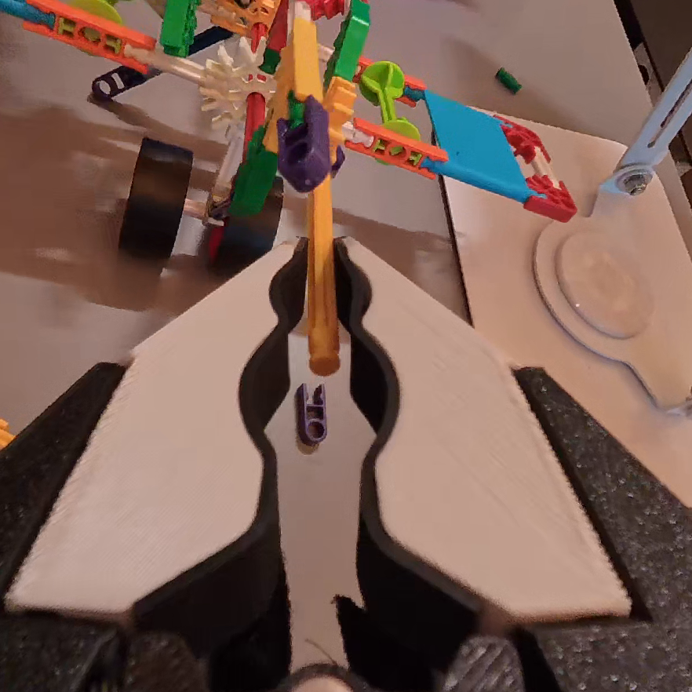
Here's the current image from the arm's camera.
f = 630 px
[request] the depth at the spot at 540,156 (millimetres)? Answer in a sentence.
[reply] The range from the camera to the spot at 540,156 is 266 mm.
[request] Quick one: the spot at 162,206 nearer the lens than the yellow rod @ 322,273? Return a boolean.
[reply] false
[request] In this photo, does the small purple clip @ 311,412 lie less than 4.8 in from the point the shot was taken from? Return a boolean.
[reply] false
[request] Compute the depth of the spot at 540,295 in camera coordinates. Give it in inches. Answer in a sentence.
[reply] In this image, the depth of the spot at 540,295 is roughly 12.8 in.
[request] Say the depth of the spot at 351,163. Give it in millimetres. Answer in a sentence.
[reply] The distance between the lens and the spot at 351,163 is 314 mm.
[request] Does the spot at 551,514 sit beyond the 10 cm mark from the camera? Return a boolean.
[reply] false
